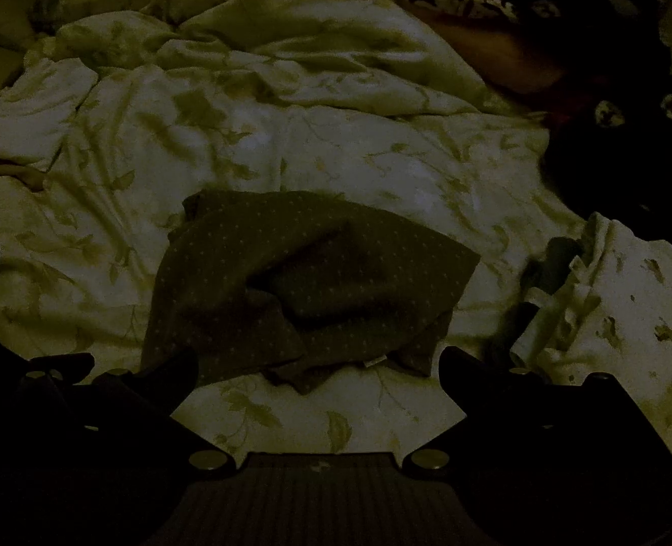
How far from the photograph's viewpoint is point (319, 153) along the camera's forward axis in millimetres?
431

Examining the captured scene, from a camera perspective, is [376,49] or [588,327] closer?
[588,327]

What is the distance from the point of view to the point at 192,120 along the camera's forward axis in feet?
1.452

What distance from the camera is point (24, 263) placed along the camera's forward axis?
326 millimetres

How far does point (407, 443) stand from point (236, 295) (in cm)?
22.3

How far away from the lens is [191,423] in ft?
1.109

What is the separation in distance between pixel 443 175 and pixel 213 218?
0.277m

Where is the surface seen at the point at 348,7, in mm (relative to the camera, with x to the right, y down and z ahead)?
(22, -372, 436)

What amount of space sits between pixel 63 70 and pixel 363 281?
1.994 feet

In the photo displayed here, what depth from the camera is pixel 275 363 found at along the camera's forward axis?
0.359 metres

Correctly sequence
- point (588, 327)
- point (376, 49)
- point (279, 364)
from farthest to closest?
point (376, 49)
point (279, 364)
point (588, 327)

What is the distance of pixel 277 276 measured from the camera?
37.6cm

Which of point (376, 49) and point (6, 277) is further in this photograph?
point (376, 49)

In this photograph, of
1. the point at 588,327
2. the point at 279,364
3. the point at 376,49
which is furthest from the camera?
the point at 376,49

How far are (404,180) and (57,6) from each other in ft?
2.457

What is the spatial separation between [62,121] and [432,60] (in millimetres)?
575

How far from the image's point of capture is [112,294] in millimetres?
367

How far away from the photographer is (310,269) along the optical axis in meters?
0.382

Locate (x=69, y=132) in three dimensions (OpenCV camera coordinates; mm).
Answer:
(-393, -207, 427)

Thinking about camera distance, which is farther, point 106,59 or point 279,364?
point 106,59

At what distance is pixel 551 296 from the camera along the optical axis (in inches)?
14.44

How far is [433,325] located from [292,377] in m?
0.151

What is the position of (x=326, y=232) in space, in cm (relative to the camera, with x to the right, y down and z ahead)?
(-0.9, -4.1, 38.1)
